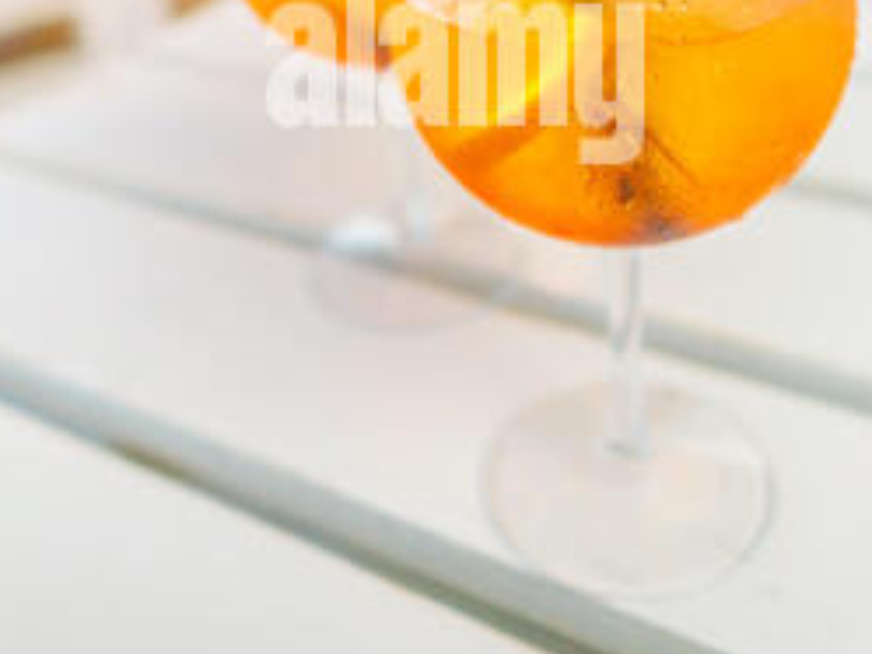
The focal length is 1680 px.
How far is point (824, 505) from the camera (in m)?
0.432
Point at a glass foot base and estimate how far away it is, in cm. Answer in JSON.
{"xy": [628, 494], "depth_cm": 45.5}
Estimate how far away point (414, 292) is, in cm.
53.8
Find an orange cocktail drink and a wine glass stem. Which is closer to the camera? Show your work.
Orange cocktail drink: at (628, 113), depth ≈ 38.9 cm
Wine glass stem: at (628, 358), depth ≈ 45.8 cm
Depths: 38.9 < 45.8
Answer: orange cocktail drink
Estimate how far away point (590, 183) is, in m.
0.397
